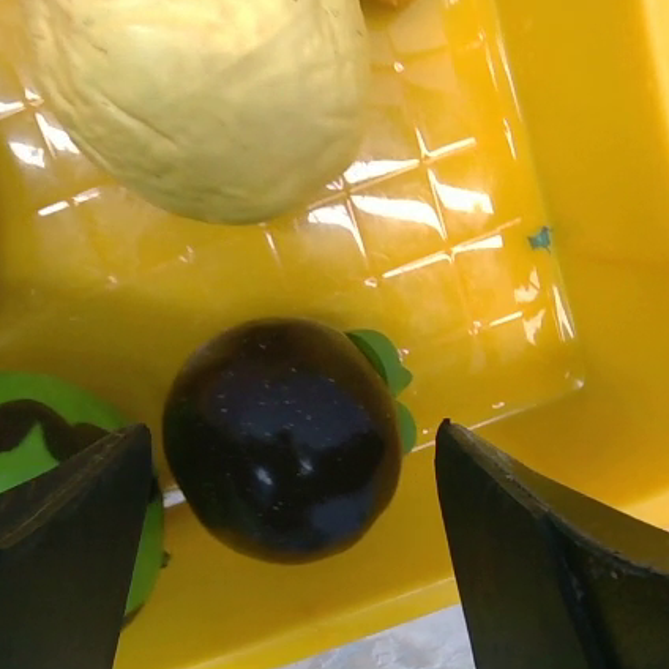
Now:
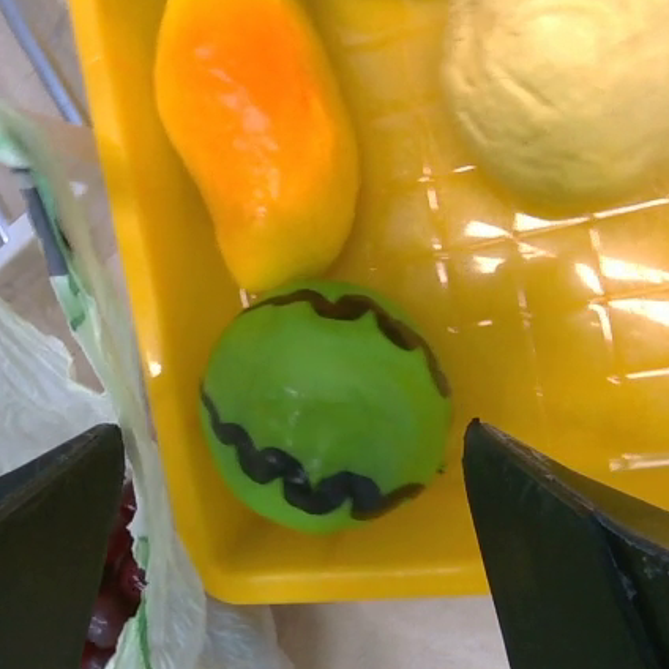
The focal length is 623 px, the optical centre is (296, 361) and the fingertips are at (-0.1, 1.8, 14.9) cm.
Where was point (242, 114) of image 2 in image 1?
out of view
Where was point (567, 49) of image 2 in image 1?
[170, 74]
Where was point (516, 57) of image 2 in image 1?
[112, 79]
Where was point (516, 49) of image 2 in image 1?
[109, 69]
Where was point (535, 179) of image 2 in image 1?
[182, 206]
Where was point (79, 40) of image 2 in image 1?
out of view
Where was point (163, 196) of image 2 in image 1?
out of view
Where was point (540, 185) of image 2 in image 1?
[190, 211]
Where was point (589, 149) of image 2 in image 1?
[229, 184]
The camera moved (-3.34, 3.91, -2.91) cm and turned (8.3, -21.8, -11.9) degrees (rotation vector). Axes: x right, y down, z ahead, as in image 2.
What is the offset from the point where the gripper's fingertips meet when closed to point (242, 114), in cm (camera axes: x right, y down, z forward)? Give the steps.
In image 1: out of view, so can't triangulate
Estimated depth ~ 19.8 cm
Right of the camera = (x - centre x) * depth / focal length = (242 - 296) * 19.8 / 623 = -1.7 cm
Down from the camera = (y - centre y) * depth / focal length = (114 - 361) * 19.8 / 623 = -7.9 cm
Offset = (right, down, depth) - fingertips = (-1.7, -7.9, 19.8) - (-0.1, 1.8, 14.9) = (-1.6, -9.7, 4.9) cm
If I closed now, would that point be between the fingertips? no
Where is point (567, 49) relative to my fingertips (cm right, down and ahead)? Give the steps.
In image 1: (170, 74)
Lens distortion: small
Corrected for the turn = (170, 74) rotated by (-8.3, 21.8, 11.9) degrees = (460, 180)
Shift in y = 180 - 49 = 131 px
Pixels from centre = 180 - 361 = -181 px
Depth = (focal length * move down - pixels from centre * move ahead) / shift = (623 * 3.91 - (-181) * (-2.91)) / 131 = (2435.93 - 526.71) / 131 = 1909.22 / 131 = 14.6 cm
Right of the camera = (x - centre x) * depth / focal length = (567 - 296) * 14.6 / 623 = 6.4 cm
Down from the camera = (y - centre y) * depth / focal length = (49 - 361) * 14.6 / 623 = -7.3 cm
Offset = (right, down, depth) - fingertips = (6.4, -7.3, 14.6) - (-0.1, 1.8, 14.9) = (6.5, -9.1, -0.3) cm
If I closed now, would that point be between the fingertips? no
